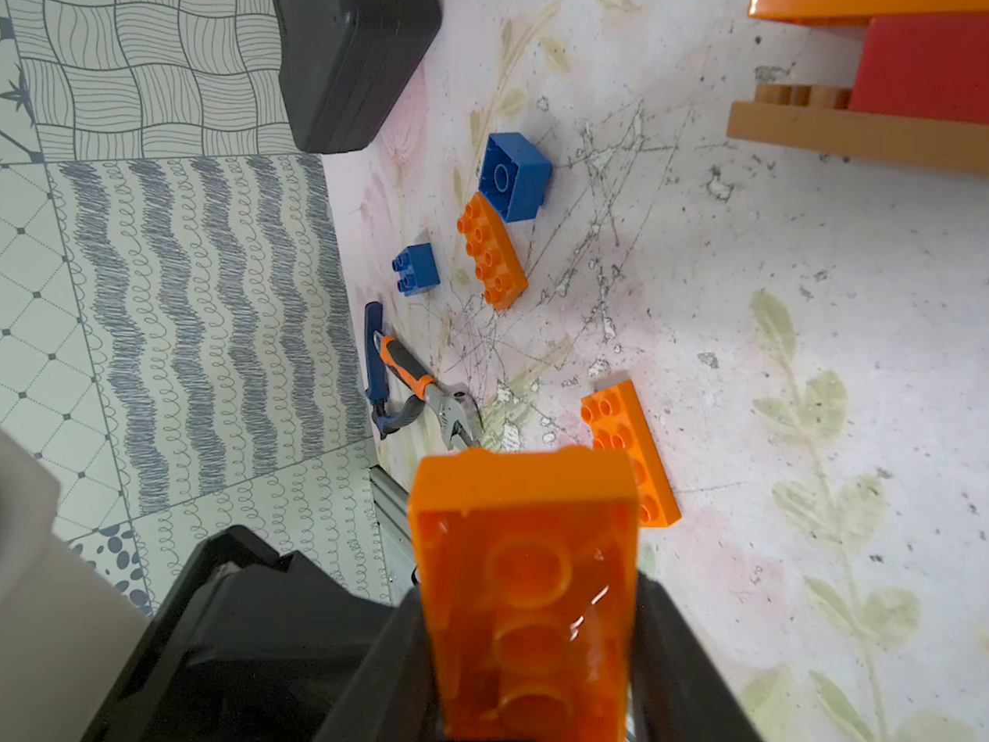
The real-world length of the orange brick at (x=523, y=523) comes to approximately 45 mm.
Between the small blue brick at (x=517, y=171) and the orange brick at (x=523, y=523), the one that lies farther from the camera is the small blue brick.
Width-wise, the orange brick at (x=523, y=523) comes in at 32 mm.
